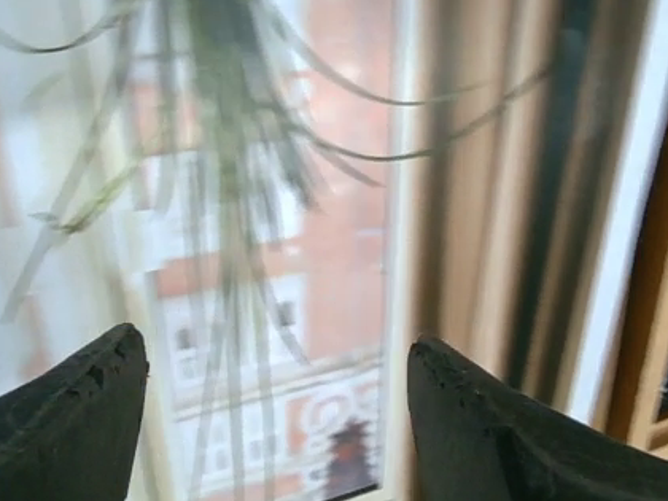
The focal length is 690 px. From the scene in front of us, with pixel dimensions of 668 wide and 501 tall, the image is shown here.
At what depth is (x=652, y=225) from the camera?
13.54 inches

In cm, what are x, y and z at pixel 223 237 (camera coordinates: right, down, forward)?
(-4.2, -0.5, 25.7)

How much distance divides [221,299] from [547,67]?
15.9 cm

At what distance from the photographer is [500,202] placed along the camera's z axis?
30.2cm

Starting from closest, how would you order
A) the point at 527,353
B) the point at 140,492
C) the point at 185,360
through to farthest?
1. the point at 185,360
2. the point at 140,492
3. the point at 527,353

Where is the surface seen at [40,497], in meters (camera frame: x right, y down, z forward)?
(-0.037, 0.031, 0.084)

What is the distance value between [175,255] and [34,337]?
0.060 m

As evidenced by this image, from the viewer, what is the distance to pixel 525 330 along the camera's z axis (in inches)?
13.59

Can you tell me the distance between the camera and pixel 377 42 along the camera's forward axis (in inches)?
9.72

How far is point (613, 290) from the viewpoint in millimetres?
358

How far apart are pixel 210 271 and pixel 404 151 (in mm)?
88

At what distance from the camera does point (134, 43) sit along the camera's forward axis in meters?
0.214

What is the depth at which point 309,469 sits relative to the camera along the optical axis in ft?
1.078

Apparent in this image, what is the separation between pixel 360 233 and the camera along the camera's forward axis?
28.1cm

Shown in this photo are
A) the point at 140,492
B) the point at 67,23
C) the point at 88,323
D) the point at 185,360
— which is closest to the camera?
the point at 67,23

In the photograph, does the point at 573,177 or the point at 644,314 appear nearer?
the point at 573,177

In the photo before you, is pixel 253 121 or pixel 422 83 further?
pixel 422 83

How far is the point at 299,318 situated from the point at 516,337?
4.70 inches

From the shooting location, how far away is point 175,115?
0.230 m

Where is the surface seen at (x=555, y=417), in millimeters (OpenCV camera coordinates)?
(30, 23, 95)

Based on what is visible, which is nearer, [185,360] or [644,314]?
[185,360]

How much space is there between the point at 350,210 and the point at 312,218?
0.64 inches

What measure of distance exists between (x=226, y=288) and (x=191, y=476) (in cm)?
9.6
